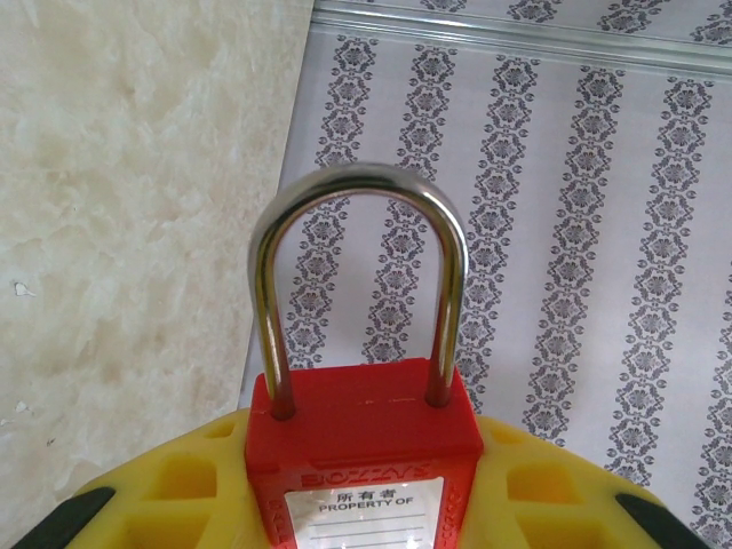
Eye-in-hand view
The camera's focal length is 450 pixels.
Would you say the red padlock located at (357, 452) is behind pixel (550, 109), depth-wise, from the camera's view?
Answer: No
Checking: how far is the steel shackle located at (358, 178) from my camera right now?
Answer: Relative to the camera, the steel shackle located at (358, 178) sits at a depth of 6.1 centimetres.
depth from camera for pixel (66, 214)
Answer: The image puts pixel (66, 214) at a depth of 27.7 centimetres.
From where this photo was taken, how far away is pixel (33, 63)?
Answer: Pixel (33, 63) appears at a camera distance of 23.6 centimetres.
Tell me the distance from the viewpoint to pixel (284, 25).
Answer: The image puts pixel (284, 25) at a depth of 59.7 centimetres.
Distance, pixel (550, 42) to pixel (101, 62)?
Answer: Pixel (550, 42) and pixel (101, 62) sit about 67.9 centimetres from each other.
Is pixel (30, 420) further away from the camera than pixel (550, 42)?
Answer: No
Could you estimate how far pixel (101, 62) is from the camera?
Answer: The distance between the camera and pixel (101, 62) comes out to 28.2 centimetres.
